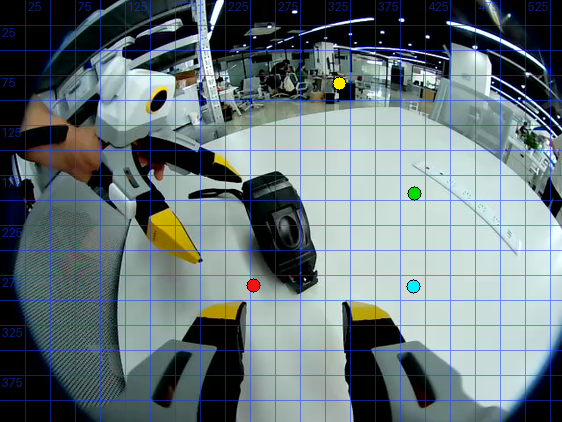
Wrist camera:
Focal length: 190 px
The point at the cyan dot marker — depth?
15 cm

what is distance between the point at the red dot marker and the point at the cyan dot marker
17 cm

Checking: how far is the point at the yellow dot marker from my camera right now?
374 cm

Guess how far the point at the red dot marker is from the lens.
18 cm

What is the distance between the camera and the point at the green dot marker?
25 cm

